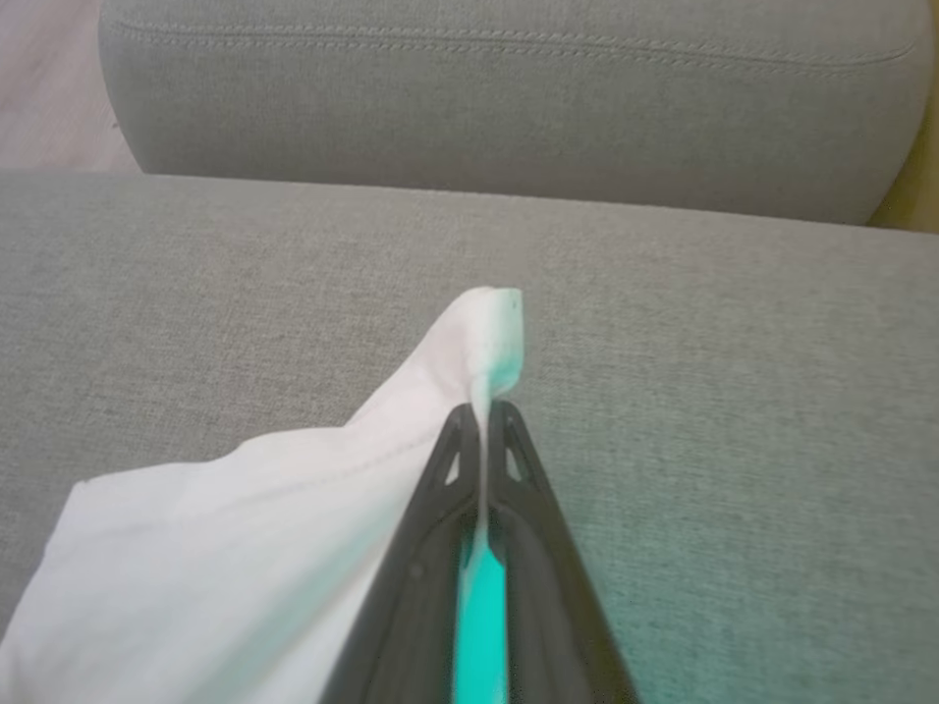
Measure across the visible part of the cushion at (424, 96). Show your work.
Actual size ~ 51.2 cm
Endpoints: (111, 96), (925, 96)
Size in pixels = 925 - 111 = 814 px
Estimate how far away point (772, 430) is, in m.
0.140
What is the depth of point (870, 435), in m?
0.138
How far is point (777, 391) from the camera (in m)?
0.145
